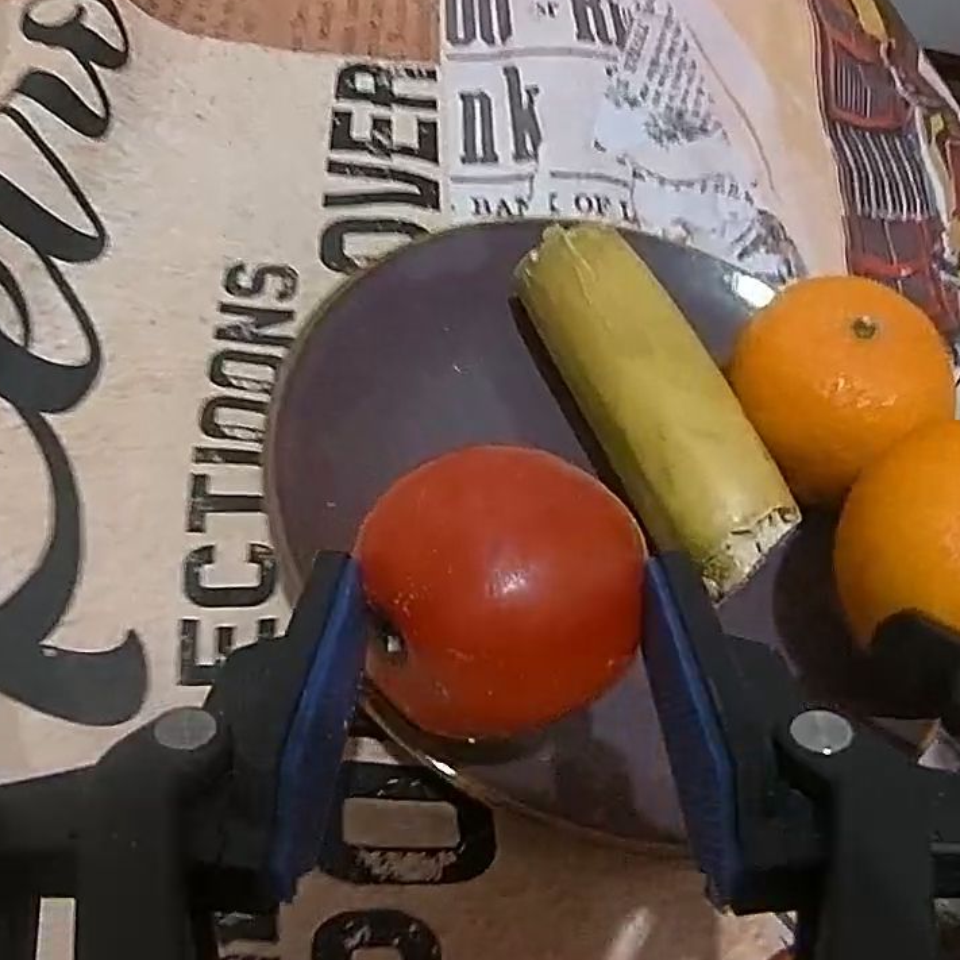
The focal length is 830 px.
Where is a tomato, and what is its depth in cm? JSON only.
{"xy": [504, 586], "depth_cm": 10.3}
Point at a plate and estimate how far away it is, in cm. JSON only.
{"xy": [400, 367], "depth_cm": 21.7}
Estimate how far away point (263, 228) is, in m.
0.259
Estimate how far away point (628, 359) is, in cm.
20.8
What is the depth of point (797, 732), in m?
0.075
